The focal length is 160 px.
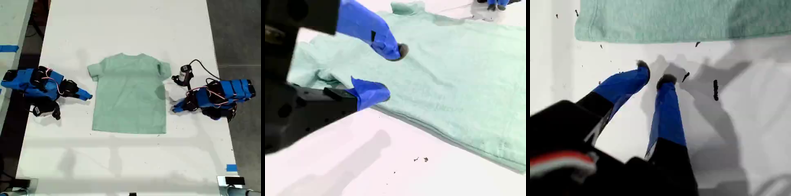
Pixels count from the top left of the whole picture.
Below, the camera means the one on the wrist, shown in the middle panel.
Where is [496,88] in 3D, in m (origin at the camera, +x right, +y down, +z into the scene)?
(0.172, -0.020, 0.277)

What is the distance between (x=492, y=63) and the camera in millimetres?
312

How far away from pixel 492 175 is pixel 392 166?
0.128 m

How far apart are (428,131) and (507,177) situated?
4.42 inches

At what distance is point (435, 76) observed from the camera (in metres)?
0.311

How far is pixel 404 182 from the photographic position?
0.204m

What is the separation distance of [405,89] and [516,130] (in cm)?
18.2

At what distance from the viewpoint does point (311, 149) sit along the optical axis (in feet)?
0.818

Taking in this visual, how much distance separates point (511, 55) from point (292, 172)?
1.439 feet

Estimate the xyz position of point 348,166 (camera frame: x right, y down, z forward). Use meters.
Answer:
(-0.068, 0.094, 0.225)

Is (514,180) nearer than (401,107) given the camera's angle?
Yes

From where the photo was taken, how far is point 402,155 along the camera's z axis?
0.229 metres

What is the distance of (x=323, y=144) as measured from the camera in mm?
253

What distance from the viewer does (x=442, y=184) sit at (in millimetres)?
198

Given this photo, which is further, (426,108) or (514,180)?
(426,108)

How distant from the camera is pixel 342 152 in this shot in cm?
24.2
